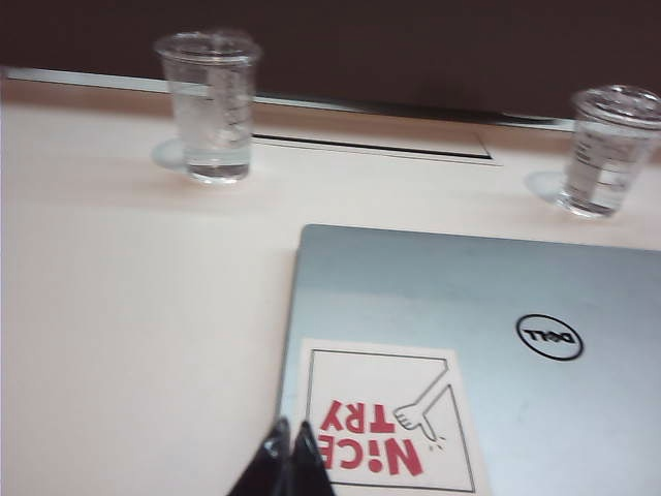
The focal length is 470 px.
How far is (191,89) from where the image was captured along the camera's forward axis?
1.361ft

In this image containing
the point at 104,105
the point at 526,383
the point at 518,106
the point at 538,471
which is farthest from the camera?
the point at 518,106

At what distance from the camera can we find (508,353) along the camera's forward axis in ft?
0.916

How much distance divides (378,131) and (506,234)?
0.270 metres

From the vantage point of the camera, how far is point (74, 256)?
0.352 metres

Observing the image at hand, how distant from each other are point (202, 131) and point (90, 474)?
1.015 feet

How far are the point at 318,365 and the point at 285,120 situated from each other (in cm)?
45.9

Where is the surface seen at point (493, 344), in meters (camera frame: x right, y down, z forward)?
(0.093, 0.058, 0.285)

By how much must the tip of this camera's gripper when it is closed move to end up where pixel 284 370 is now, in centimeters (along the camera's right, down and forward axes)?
(-2.1, 2.8, 16.1)

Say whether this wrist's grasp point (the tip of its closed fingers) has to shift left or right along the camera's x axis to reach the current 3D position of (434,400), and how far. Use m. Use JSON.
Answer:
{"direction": "right", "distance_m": 0.059}

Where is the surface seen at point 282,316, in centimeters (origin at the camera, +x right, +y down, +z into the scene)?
(-3.8, 4.6, 31.7)

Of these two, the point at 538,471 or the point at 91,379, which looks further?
the point at 91,379

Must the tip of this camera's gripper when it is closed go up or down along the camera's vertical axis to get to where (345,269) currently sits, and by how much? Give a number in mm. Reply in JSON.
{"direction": "up", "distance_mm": 24}

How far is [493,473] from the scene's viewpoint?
0.215 meters

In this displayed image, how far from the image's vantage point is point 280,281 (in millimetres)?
350

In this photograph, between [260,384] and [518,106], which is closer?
[260,384]

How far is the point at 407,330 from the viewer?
288 millimetres

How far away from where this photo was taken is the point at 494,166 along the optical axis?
57.4 cm

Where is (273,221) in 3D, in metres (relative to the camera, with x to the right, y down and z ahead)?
(-0.059, -0.025, 0.419)

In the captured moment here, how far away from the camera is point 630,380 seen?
0.271 metres

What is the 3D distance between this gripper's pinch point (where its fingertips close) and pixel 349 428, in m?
0.142

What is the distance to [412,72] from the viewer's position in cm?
65.8

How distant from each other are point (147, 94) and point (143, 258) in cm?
41.7

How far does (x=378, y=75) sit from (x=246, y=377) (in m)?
0.515

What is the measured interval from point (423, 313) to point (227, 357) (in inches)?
4.95

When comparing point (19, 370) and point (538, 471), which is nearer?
point (538, 471)

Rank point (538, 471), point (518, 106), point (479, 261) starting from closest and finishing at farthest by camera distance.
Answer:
point (538, 471), point (479, 261), point (518, 106)
